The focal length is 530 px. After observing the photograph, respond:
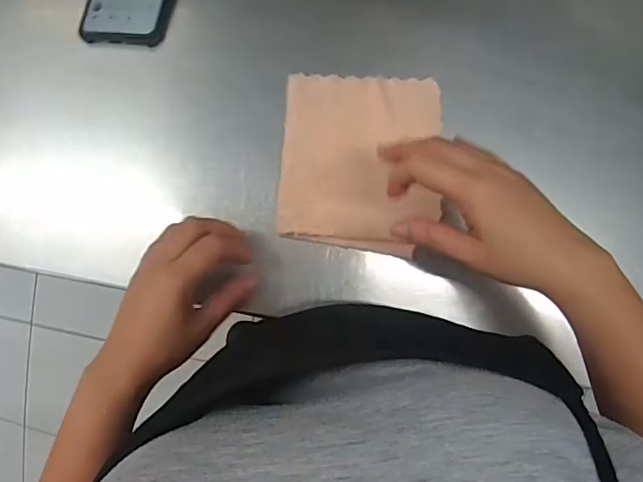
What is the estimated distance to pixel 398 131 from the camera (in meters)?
0.428

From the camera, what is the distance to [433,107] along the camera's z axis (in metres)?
0.432

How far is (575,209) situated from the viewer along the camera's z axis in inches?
24.98

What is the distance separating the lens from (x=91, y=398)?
31.8cm

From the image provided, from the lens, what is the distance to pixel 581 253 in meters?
0.286

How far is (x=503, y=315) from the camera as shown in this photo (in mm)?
418

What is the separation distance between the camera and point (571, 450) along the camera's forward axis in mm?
166

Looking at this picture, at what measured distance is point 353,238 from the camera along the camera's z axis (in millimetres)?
423

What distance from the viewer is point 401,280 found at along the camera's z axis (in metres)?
0.445
